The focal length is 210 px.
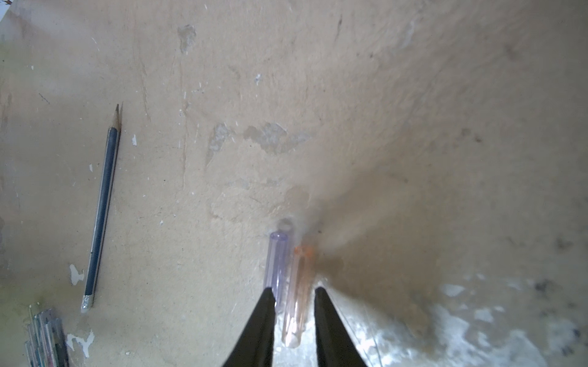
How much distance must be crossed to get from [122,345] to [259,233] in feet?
0.594

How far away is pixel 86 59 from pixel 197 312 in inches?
9.16

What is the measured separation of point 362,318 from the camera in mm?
99

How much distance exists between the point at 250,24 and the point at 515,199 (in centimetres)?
14.6

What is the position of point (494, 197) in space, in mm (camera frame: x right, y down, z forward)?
(76, 5, 78)

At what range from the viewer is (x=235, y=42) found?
0.123 m

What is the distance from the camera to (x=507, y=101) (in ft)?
0.247

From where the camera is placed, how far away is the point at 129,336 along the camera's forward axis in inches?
7.01

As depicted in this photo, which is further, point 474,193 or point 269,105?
point 269,105

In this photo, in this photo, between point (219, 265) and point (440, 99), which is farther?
point (219, 265)

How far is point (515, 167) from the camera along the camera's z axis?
0.247ft

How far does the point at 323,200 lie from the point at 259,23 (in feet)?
0.325

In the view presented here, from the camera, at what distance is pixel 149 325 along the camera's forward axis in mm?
166

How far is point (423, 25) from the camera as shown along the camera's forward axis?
0.085m

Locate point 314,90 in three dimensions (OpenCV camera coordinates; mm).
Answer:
(11, -44, 104)

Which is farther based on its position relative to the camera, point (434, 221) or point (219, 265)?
point (219, 265)

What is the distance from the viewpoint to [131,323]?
0.176m

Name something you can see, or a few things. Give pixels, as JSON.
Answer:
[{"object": "clear purple cover", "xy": [277, 264]}, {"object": "clear orange cover", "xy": [295, 302]}]
